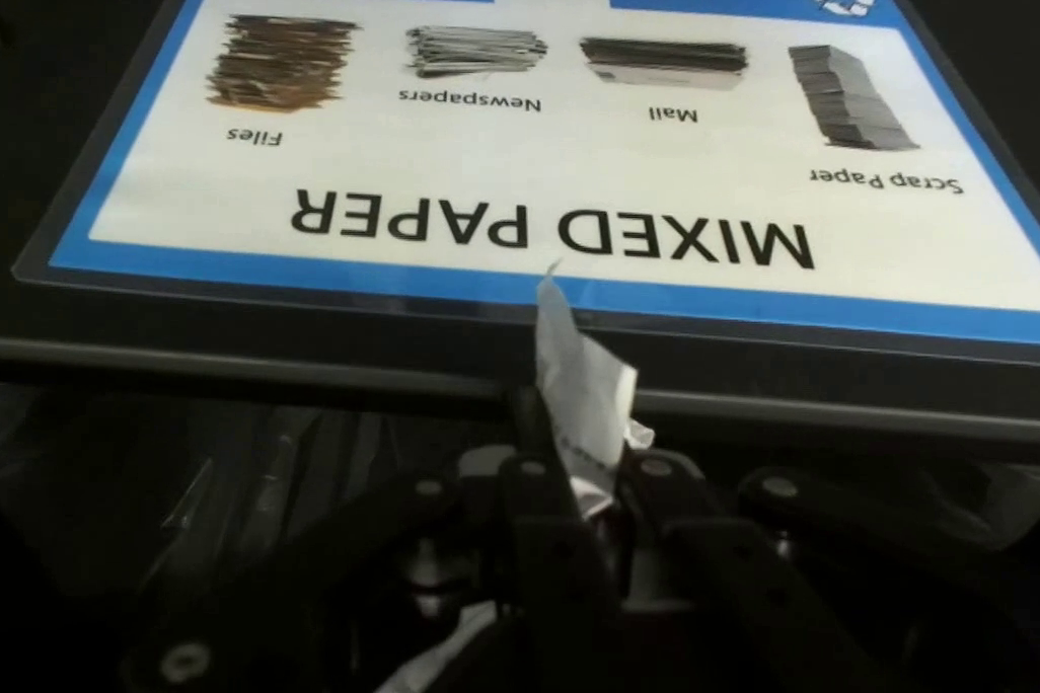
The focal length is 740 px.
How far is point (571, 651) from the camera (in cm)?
7.7
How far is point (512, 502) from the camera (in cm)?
11.5
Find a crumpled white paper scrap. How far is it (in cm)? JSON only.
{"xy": [589, 389], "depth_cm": 14.8}
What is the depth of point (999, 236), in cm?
21.6
